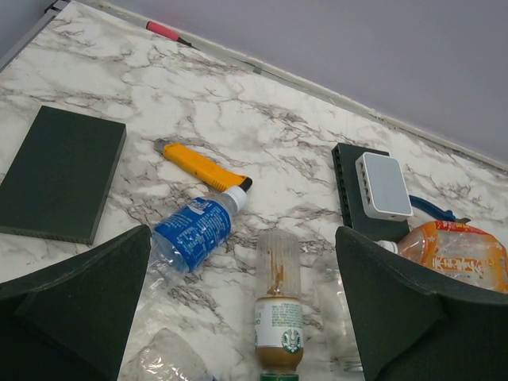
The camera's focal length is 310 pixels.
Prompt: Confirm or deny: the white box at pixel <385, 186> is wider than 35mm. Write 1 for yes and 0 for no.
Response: 1

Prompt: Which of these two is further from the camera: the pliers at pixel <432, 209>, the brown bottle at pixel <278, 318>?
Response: the pliers

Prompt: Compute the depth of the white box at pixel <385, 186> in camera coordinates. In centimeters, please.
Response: around 46.6cm

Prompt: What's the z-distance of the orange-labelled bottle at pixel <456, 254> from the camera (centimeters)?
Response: around 44.1cm

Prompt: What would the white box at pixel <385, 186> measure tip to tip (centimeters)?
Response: around 10.6cm

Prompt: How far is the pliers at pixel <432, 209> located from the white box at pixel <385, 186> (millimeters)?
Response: around 125mm

